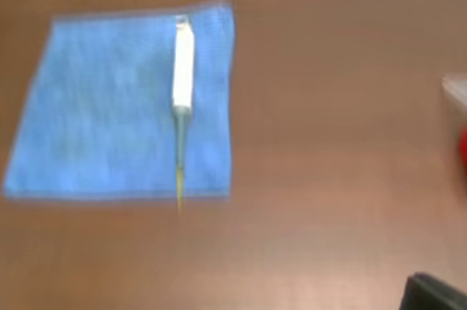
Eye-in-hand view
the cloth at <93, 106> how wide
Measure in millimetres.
About 290 millimetres.

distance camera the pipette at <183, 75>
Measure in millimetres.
About 534 millimetres.

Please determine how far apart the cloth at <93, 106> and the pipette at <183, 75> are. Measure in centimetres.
About 13.5 centimetres.

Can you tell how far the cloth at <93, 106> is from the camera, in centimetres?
About 57.7 centimetres.

